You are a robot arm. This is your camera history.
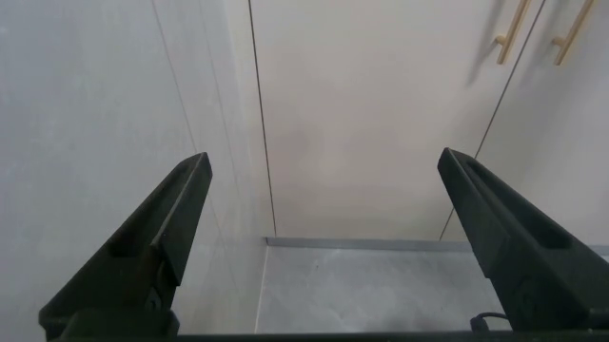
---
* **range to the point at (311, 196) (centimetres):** 74.1
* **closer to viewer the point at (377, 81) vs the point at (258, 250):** point at (377, 81)
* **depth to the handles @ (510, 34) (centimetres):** 48.9
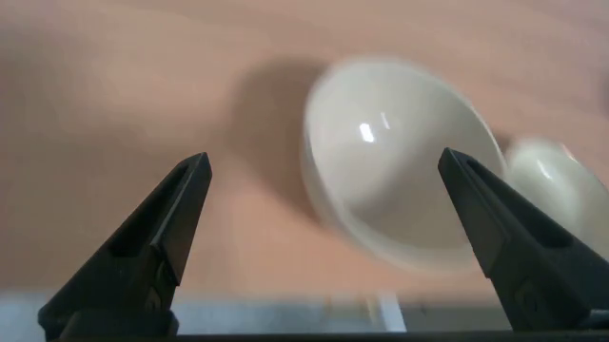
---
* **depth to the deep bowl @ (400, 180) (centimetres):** 24.3
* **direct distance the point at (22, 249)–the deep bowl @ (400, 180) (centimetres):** 24.8
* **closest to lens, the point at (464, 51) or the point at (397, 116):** point at (397, 116)
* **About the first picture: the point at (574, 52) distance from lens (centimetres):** 51.5
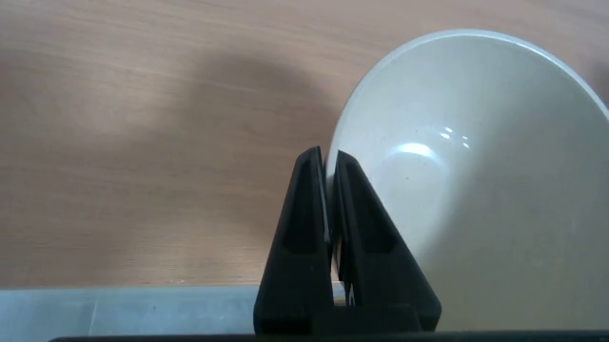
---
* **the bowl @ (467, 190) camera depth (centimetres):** 18.5
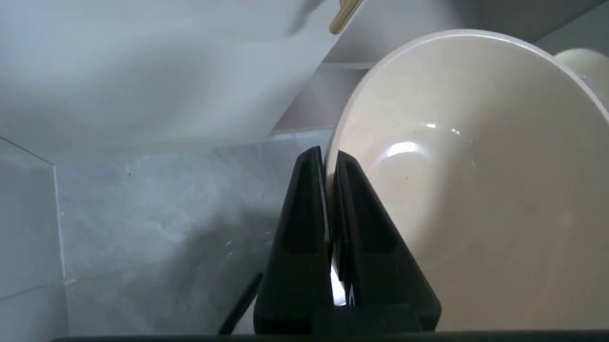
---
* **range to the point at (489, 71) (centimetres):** 15.2
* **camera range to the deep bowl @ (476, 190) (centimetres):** 18.1
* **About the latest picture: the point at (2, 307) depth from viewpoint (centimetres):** 43.4
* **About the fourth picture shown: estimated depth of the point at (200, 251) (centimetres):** 71.9
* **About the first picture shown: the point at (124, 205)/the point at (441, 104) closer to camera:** point at (124, 205)
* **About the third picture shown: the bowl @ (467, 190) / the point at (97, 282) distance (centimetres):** 22.0
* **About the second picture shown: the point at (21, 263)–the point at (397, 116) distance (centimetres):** 26.1
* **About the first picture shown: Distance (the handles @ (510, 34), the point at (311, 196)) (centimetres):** 48.5
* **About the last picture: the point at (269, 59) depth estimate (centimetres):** 35.8
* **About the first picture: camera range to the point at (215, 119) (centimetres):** 45.3
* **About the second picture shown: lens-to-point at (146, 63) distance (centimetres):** 23.2
